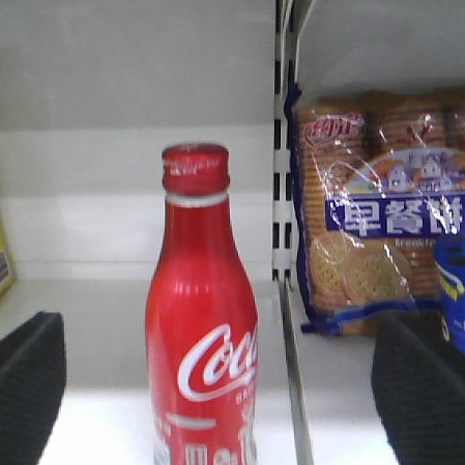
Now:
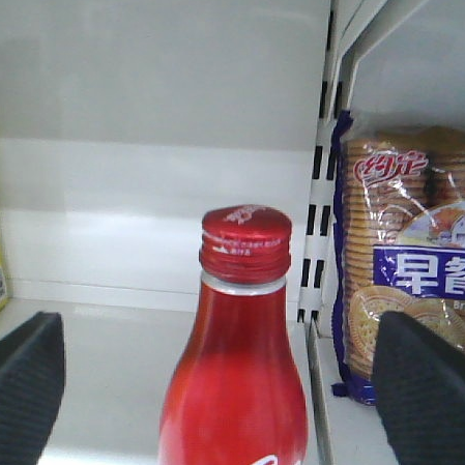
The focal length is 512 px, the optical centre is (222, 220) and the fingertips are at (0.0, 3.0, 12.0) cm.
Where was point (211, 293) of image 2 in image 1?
[173, 208]
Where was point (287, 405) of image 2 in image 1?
[236, 290]
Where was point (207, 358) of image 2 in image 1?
[174, 259]
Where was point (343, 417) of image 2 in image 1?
[310, 348]
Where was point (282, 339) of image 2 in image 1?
[228, 239]
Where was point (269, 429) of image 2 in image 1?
[222, 307]
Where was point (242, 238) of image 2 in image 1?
[190, 161]
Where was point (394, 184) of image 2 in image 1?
[338, 143]
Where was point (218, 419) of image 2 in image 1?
[183, 303]
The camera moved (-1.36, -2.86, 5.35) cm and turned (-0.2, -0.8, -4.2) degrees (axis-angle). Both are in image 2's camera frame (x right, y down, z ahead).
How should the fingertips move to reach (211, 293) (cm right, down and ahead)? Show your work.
Match in image 1: (173, 208)
Lens distortion: small
Corrected for the turn = (173, 208) rotated by (0.2, 0.8, 4.2) degrees = (181, 203)
Parallax in y = 203 - 293 = -90 px
Pixels from centre = 203 - 220 = -17 px
Depth = (focal length × move down - pixels from centre × move ahead) / parallax = (512 × (-2.86) - (-17) × 5.35) / (-90) = (-1464.32 - (-90.95)) / (-90) = -1373.37 / (-90) = 15.3 cm
Right of the camera = (x - centre x) × depth / focal length = (211 - 222) × 15.3 / 512 = -0.3 cm
Down from the camera = (y - centre y) × depth / focal length = (293 - 220) × 15.3 / 512 = 2.2 cm
Offset = (right, down, depth) - fingertips = (-0.3, 2.2, 15.3) - (0.0, 3.0, 12.0) = (-0.3, -0.8, 3.3) cm
Between the fingers? no
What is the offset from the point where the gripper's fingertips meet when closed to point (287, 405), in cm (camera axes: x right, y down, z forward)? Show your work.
Match in image 1: (236, 290)
Lens distortion: small
Corrected for the turn = (236, 290) rotated by (0.2, 0.8, 4.2) degrees = (238, 289)
Parallax in y = 289 - 405 = -116 px
Pixels from centre = 289 - 220 = 69 px
Depth = (focal length × move down - pixels from centre × move ahead) / parallax = (512 × (-2.86) - 69 × 5.35) / (-116) = (-1464.32 - 369.15) / (-116) = -1833.47 / (-116) = 15.8 cm
Right of the camera = (x - centre x) × depth / focal length = (287 - 222) × 15.8 / 512 = 2.0 cm
Down from the camera = (y - centre y) × depth / focal length = (405 - 220) × 15.8 / 512 = 5.7 cm
Offset = (right, down, depth) - fingertips = (2.0, 5.7, 15.8) - (0.0, 3.0, 12.0) = (2.0, 2.7, 3.8) cm
Between the fingers? no
